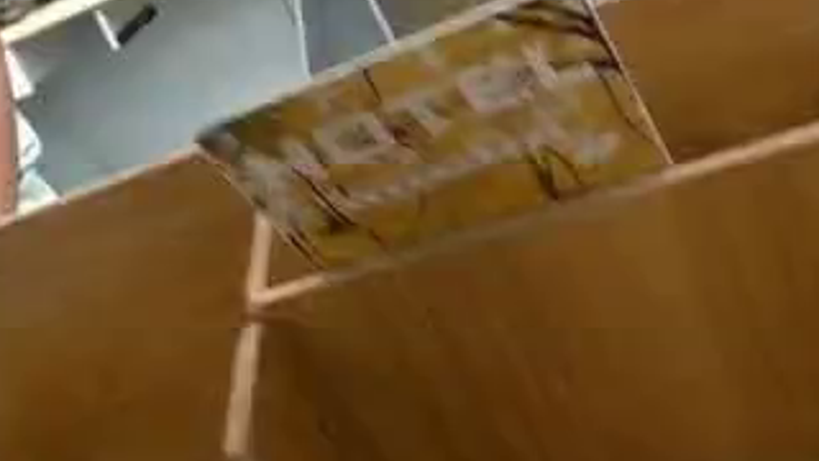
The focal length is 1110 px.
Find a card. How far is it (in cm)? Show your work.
Pixel: (436, 144)
Edge pixels: (252, 204), (623, 69)
Apparent size = √((623 - 252)² + (204 - 69)²) = 395 px
Real size ≈ 5.2 cm
Depth = focal length × real size / apparent size = 1110 × 5.2 / 395 = 14.6 cm
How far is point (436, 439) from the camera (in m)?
0.166
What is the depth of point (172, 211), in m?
0.186
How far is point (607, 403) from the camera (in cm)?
16.0
